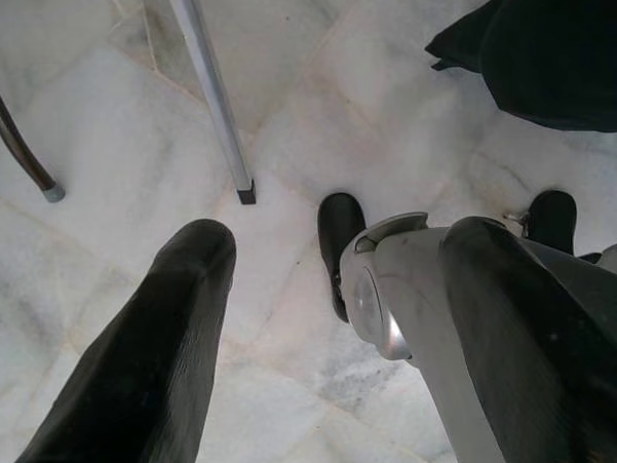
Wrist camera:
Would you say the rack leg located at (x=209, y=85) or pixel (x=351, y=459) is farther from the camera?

Farther: pixel (x=351, y=459)

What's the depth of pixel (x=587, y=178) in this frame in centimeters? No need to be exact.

Depth: 61 cm.

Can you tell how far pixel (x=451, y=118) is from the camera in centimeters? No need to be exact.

Approximately 60 cm.

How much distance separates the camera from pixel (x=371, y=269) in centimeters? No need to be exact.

I'd say 31 cm.

